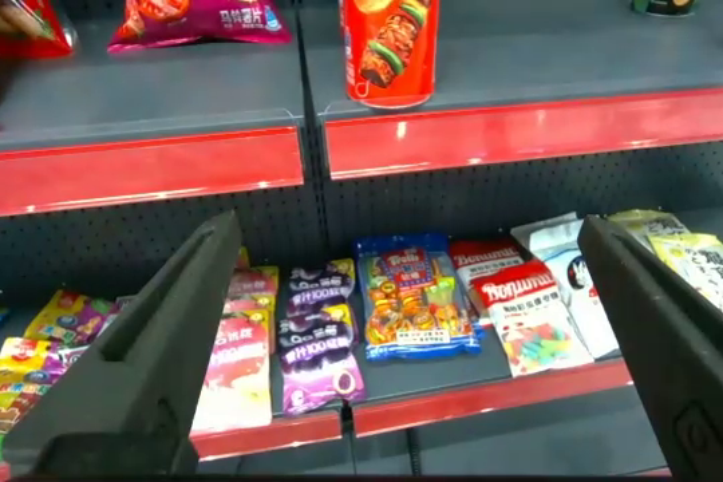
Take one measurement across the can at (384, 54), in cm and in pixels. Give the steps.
True size ≈ 6.0 cm
Edge pixels: (346, 54), (435, 54)
Size in the image = 435 - 346 = 89 px
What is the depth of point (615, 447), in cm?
95.5
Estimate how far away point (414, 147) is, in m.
0.301
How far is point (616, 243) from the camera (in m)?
0.112
